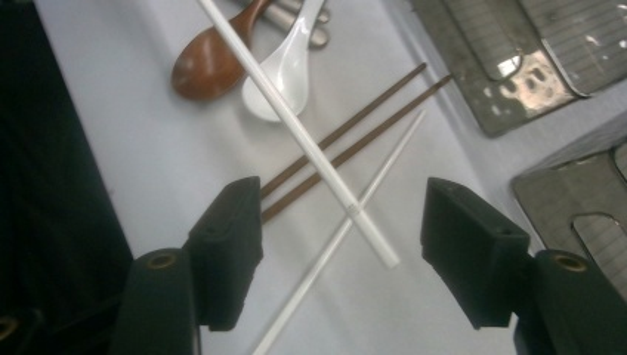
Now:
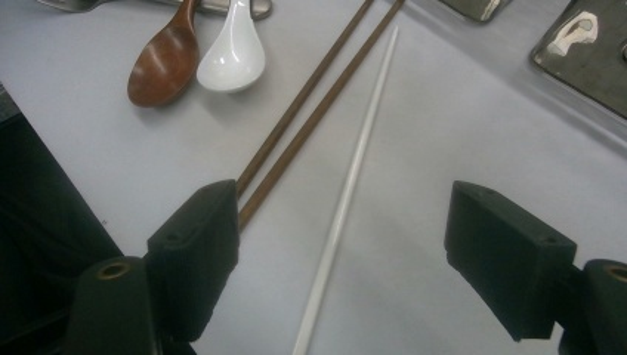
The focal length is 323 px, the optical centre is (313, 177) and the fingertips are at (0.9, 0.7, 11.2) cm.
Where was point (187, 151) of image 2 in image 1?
[208, 152]
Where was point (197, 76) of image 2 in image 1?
[241, 90]
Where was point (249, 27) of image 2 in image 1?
[302, 58]
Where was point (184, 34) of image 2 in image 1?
[241, 35]
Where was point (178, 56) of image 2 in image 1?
[228, 59]
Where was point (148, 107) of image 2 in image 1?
[186, 98]
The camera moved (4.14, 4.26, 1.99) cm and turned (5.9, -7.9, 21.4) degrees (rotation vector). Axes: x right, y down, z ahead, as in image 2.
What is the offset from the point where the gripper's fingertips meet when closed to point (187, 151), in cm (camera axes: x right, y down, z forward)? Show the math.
Same point in image 1: (208, 152)
Lens distortion: small
Without the rotation = (208, 152) rotated by (-5.9, 7.9, -21.4) degrees = (258, 216)
Disparity in x = 258 - 187 = 71 px
Pixels from centre = 258 - 313 = -55 px
Depth = (focal length × move right - pixels from centre × move ahead) / disparity = (323 × 4.14 - (-55) × 1.99) / 71 = (1337.22 - (-109.45)) / 71 = 1446.67 / 71 = 20.4 cm
Right of the camera = (x - centre x) × depth / focal length = (187 - 313) × 20.4 / 323 = -8.0 cm
Down from the camera = (y - centre y) × depth / focal length = (151 - 177) × 20.4 / 323 = -1.6 cm
Offset = (right, down, depth) - fingertips = (-8.0, -1.6, 20.4) - (0.9, 0.7, 11.2) = (-8.9, -2.3, 9.2) cm
Is that point where the fingertips would close? no
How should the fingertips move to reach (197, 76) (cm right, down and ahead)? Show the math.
Same point in image 1: (241, 90)
Lens distortion: small
Without the rotation = (241, 90) rotated by (-5.9, 7.9, -21.4) degrees = (267, 148)
Disparity in y = 148 - 76 = 72 px
Pixels from centre = 148 - 177 = -29 px
Depth = (focal length × move down - pixels from centre × move ahead) / disparity = (323 × 4.26 - (-29) × 1.99) / 72 = (1375.98 - (-57.71)) / 72 = 1433.69 / 72 = 19.9 cm
Right of the camera = (x - centre x) × depth / focal length = (197 - 313) × 19.9 / 323 = -7.1 cm
Down from the camera = (y - centre y) × depth / focal length = (76 - 177) × 19.9 / 323 = -6.2 cm
Offset = (right, down, depth) - fingertips = (-7.1, -6.2, 19.9) - (0.9, 0.7, 11.2) = (-8.0, -6.9, 8.7) cm
Is that point where the fingertips would close? no
